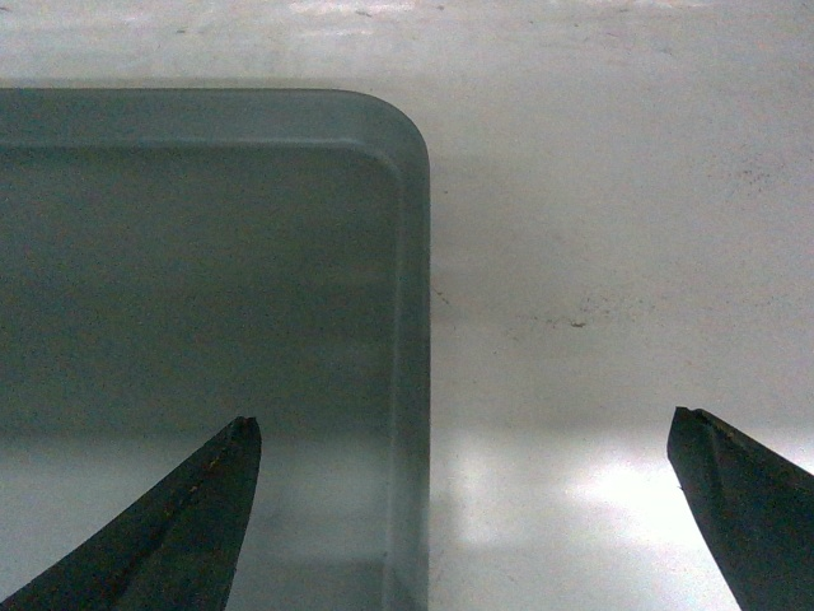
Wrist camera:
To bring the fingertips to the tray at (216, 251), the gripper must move 7.3 cm left, 0.8 cm up and 7.2 cm forward.
